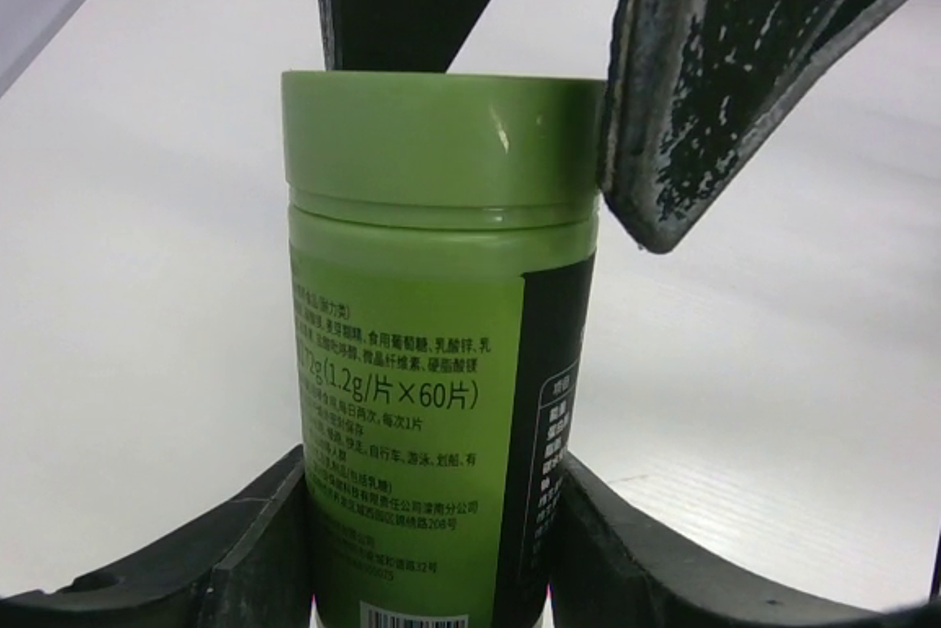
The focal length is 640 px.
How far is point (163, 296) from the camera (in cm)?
42.3
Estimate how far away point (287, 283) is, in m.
0.424
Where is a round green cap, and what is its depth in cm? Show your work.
Location: (406, 139)
Opposite edges: (435, 206), (443, 74)
Size in pixels = √((443 - 435)² + (206 - 74)²) = 132 px
Real size ≈ 1.5 cm
Distance = focal length · real size / size in pixels = 640 · 1.5 / 132 = 7.3 cm
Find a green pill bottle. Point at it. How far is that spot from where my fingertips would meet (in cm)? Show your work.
Where the fingertips would meet: pixel (431, 466), depth ≈ 14.9 cm
Green pill bottle: pixel (442, 188), depth ≈ 7.8 cm
Ahead = object depth - fingertip depth = 7.8 - 14.9 = -7.1 cm
Right of the fingertips ≈ 0.1 cm
Down from the fingertips ≈ -4.3 cm
Straight-line distance = √(ahead² + right² + down²) = √((-7.1)² + 0.1² + (-4.3)²) = 8.3 cm
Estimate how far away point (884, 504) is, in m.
0.366
